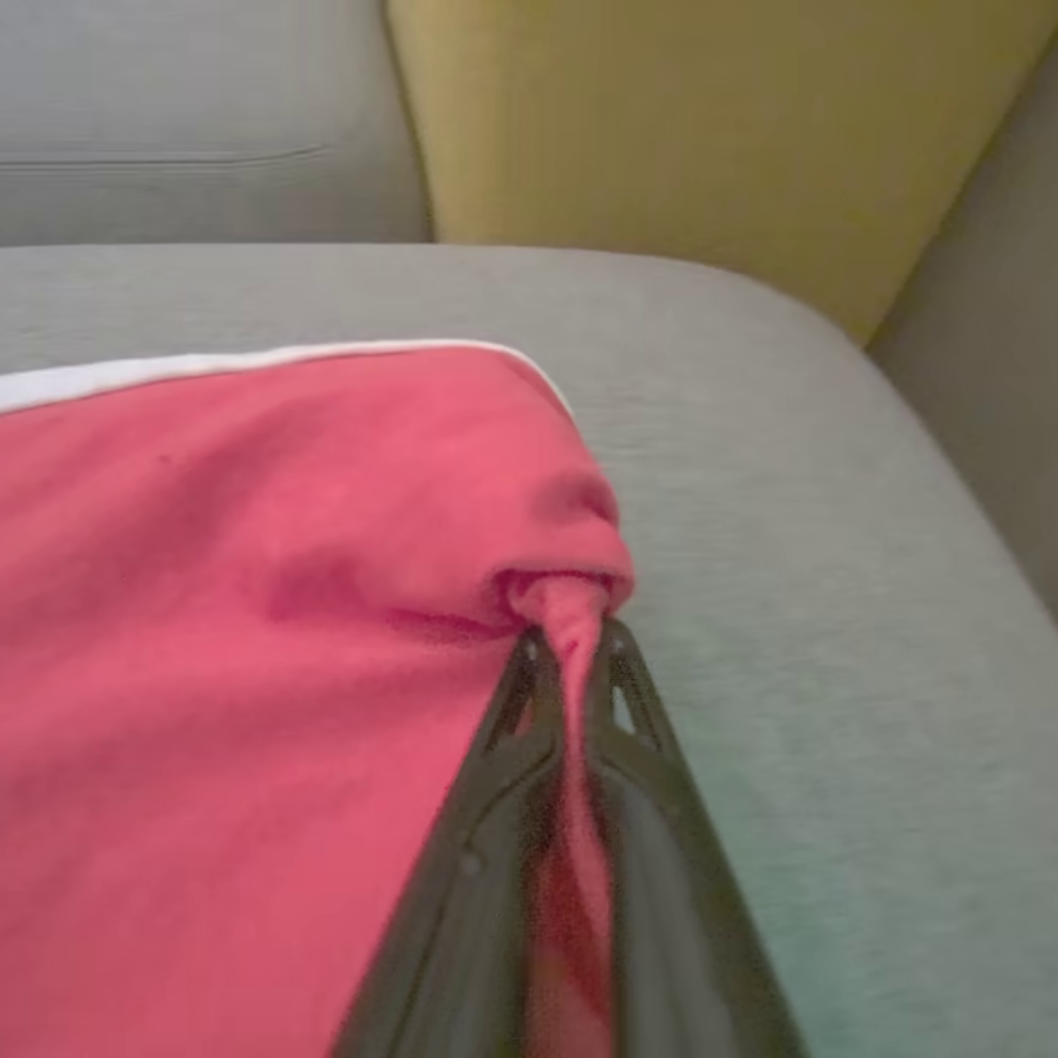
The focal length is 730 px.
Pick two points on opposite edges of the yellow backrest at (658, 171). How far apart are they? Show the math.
Actual size ≈ 31.2 cm
Edges: (425, 171), (973, 171)
Size in pixels = 973 − 425 = 548 px
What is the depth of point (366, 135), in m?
0.413
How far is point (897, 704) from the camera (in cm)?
19.5
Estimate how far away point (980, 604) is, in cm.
22.4
